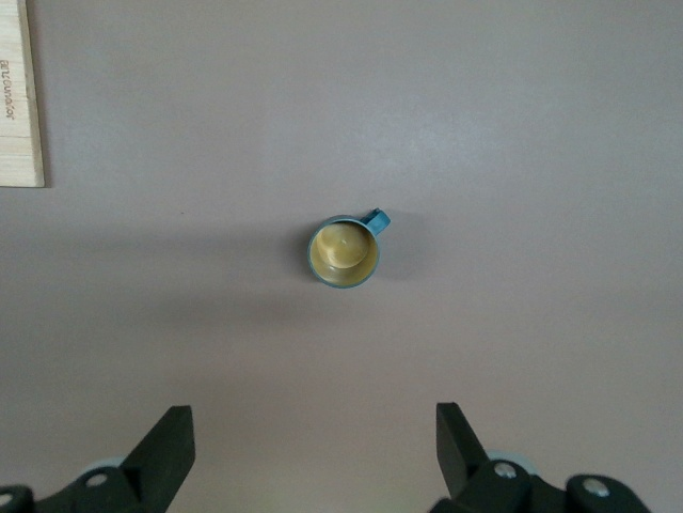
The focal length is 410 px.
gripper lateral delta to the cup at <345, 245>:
1.6 centimeters to the right
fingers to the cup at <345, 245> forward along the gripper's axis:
40.7 centimeters
